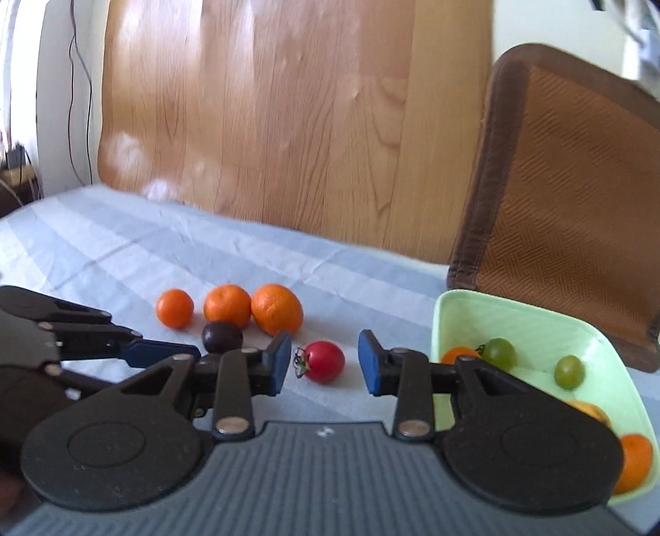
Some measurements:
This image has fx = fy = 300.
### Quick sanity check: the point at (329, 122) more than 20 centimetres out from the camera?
yes

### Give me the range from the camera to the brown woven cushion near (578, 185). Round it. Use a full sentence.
Seen from the camera, the brown woven cushion near (578, 185) lies at a depth of 25 centimetres.

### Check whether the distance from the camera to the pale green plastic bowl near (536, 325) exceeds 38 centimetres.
no

